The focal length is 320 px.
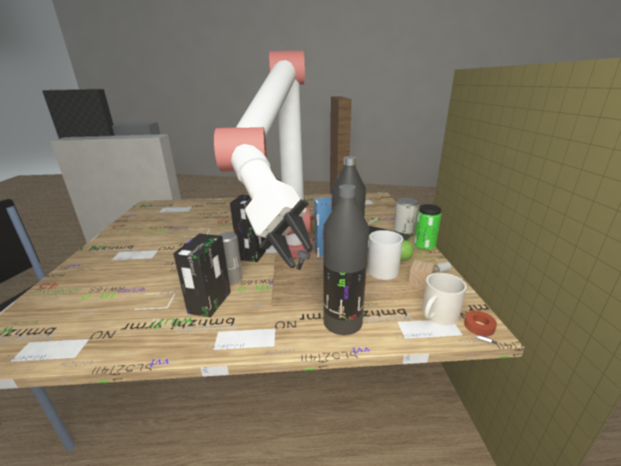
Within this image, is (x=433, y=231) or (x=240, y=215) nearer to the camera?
(x=240, y=215)

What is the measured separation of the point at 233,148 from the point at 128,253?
64.9 cm

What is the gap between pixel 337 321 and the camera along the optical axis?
657 millimetres

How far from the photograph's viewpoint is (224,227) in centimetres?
118.2

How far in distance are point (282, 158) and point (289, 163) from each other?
0.088 feet

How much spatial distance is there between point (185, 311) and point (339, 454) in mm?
876

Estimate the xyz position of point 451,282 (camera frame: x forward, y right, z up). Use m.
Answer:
(0.725, 0.322, -0.113)

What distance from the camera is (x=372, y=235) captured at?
0.872 meters

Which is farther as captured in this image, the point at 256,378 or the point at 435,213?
the point at 256,378

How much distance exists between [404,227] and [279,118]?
1.797ft

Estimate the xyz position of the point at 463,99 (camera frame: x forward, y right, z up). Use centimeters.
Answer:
(125.6, 60.6, 53.0)

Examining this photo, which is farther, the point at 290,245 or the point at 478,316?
the point at 290,245

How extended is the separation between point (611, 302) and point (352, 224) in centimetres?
62.1

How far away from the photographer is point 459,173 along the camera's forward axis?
4.314 ft

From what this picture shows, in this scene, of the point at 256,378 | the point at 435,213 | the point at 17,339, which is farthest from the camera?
the point at 256,378

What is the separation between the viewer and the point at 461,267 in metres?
1.328

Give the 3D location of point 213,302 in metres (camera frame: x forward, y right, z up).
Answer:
(0.733, -0.223, -0.160)

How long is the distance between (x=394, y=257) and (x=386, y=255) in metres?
0.026

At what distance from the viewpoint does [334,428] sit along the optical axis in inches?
50.26

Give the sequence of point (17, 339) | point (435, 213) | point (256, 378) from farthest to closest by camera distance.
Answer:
1. point (256, 378)
2. point (435, 213)
3. point (17, 339)

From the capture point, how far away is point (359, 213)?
1.909ft

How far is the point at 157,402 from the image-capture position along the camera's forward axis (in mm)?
1393

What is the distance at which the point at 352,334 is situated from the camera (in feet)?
2.206
